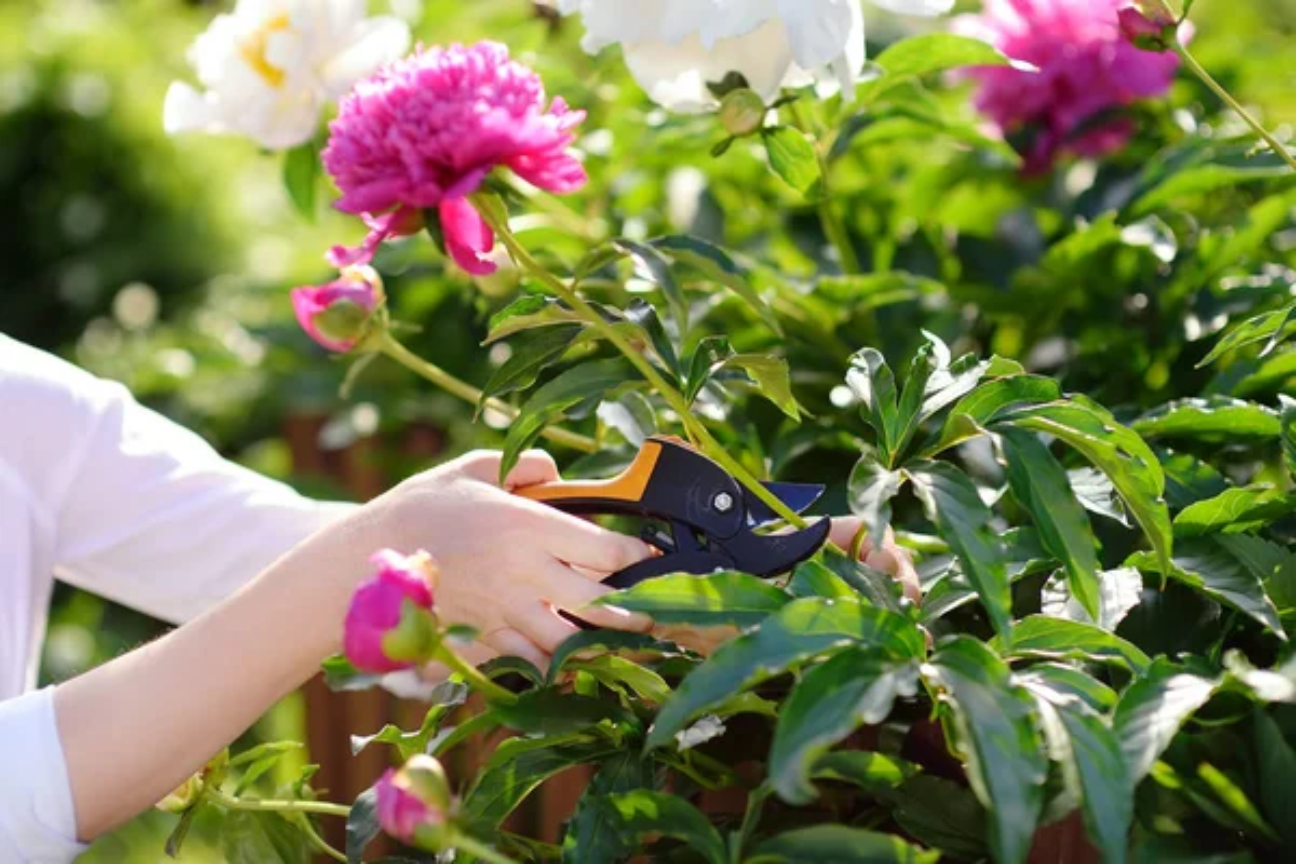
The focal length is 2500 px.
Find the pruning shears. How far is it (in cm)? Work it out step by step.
Position in the image: (692, 515)
Endpoints: (519, 491), (826, 538)
Apparent size = √((826 − 519)² + (538 − 491)²) = 311 px
Actual size ≈ 16.7 cm
Distance = focal length × actual size ÷ apparent size = 2500 × 16.7 ÷ 311 = 134.2 cm
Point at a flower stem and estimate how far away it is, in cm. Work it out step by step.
Position in the image: (636, 361)
Endpoints: (476, 197), (795, 525)
Apparent size = √((795 − 476)² + (525 − 197)²) = 458 px
Actual size ≈ 24.3 cm
Distance = focal length × actual size ÷ apparent size = 2500 × 24.3 ÷ 458 = 132.6 cm
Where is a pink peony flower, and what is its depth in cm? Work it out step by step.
Position in the image: (446, 145)
Endpoints: (338, 184), (564, 102)
Apparent size = √((564 − 338)² + (184 − 102)²) = 240 px
Actual size ≈ 12.6 cm
Distance = focal length × actual size ÷ apparent size = 2500 × 12.6 ÷ 240 = 131.2 cm
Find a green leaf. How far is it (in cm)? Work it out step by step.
Position in the image: (783, 655)
Endpoints: (649, 731), (891, 612)
Apparent size = √((891 − 649)² + (731 − 612)²) = 270 px
Actual size ≈ 12.3 cm
Distance = focal length × actual size ÷ apparent size = 2500 × 12.3 ÷ 270 = 113.9 cm
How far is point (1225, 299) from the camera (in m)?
1.675
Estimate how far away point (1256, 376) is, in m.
1.524
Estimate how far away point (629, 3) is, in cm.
142.1
